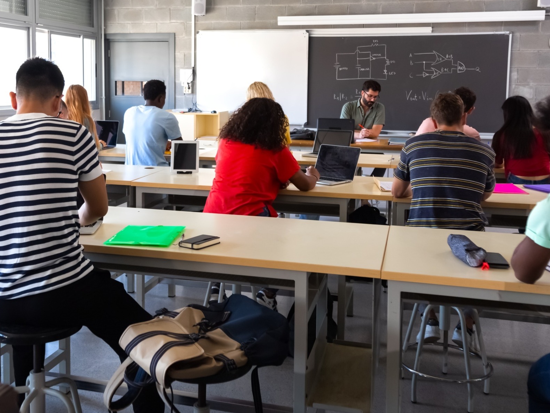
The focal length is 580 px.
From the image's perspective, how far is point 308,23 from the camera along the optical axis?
272 inches

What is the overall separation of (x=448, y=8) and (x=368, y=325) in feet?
15.2

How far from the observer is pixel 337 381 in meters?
2.00

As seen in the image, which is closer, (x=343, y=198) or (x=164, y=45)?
(x=343, y=198)

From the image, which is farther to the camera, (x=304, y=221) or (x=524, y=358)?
(x=524, y=358)

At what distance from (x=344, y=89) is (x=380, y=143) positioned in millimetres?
2008

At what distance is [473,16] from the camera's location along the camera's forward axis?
21.3 ft

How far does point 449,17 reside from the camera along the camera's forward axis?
258 inches

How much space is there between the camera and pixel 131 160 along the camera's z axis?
4.39 m

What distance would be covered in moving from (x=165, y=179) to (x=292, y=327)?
173 centimetres

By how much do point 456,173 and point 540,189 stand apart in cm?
104

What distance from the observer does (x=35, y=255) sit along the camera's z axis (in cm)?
164

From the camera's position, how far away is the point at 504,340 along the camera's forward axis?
10.0 feet

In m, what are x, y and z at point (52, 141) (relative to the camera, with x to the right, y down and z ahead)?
(-0.64, -0.19, 1.66)

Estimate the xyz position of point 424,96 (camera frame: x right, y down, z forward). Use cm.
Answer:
(175, -129, 692)

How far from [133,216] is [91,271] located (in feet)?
2.29

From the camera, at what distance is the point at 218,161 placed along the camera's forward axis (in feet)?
9.59

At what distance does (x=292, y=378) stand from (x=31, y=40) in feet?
18.1

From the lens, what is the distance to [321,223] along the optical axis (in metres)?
2.39

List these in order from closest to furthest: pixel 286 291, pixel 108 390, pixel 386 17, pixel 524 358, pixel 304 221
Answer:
pixel 108 390, pixel 304 221, pixel 524 358, pixel 286 291, pixel 386 17

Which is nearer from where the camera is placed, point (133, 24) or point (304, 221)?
point (304, 221)

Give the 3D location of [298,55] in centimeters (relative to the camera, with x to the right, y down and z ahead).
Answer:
(29, -182, 707)

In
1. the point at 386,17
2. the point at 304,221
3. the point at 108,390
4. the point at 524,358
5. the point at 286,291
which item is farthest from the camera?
the point at 386,17
